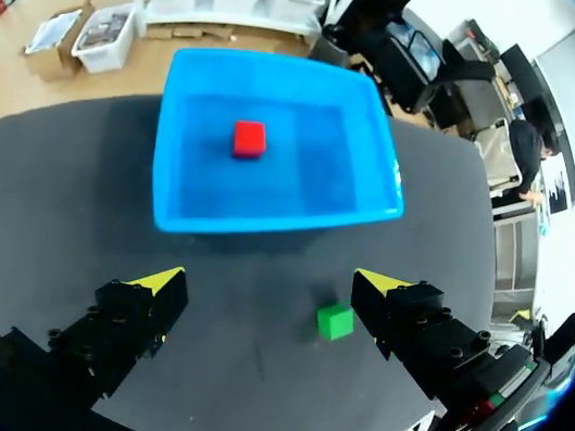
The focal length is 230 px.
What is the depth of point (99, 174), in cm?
19.6
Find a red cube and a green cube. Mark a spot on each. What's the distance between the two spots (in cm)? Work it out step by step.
Red cube: at (248, 139), depth ≈ 21.7 cm
Green cube: at (337, 320), depth ≈ 20.5 cm
Offset across the image ≈ 20.8 cm
Depth offset = 21.7 − 20.5 = 1.2 cm
Total distance = √(offset across the image² + depth offset²) = √(20.8² + 1.2²) = 20.8 cm
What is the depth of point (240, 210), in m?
0.231
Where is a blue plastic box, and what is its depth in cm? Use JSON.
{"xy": [184, 193], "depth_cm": 21.8}
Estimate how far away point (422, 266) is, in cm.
29.0
